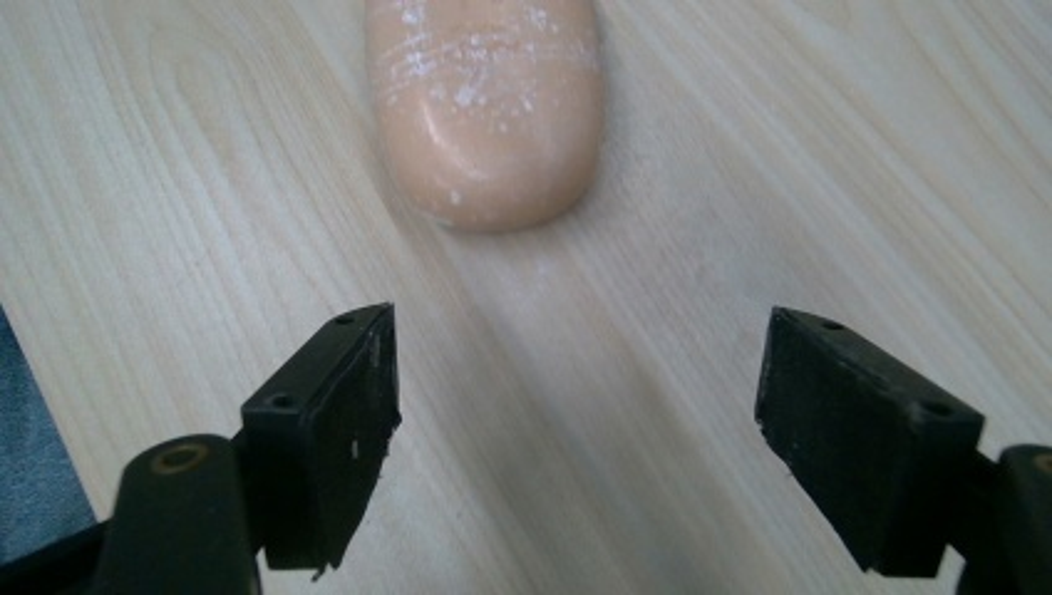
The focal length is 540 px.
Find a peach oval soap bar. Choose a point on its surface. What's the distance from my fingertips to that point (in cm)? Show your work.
Where the fingertips would meet: pixel (567, 328), depth ≈ 11.2 cm
Peach oval soap bar: pixel (485, 65), depth ≈ 12.2 cm
Ahead = object depth − fingertip depth = 12.2 − 11.2 = 1.0 cm
Right of the fingertips ≈ -1.8 cm
Down from the fingertips ≈ -5.9 cm
Distance = √(ahead² + right² + down²) = √(1.0² + (-1.8)² + (-5.9)²) = 6.2 cm
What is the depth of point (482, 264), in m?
0.142
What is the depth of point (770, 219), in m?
0.141
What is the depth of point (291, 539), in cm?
6.7
